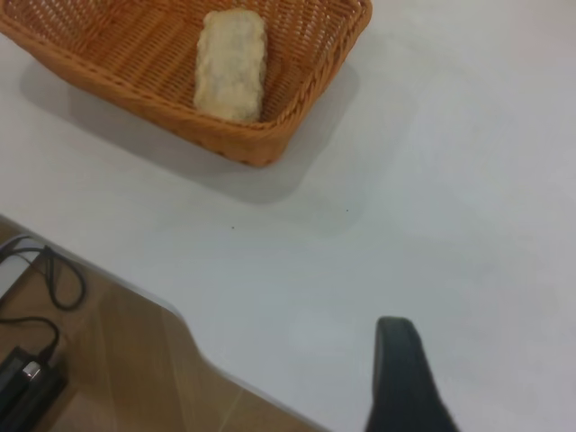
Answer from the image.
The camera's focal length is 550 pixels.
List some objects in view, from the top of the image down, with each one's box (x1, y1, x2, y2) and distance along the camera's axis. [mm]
1. brown wicker basket: [0, 0, 372, 166]; 545 mm
2. bread pastry: [194, 8, 267, 122]; 477 mm
3. black power adapter: [0, 347, 67, 432]; 1184 mm

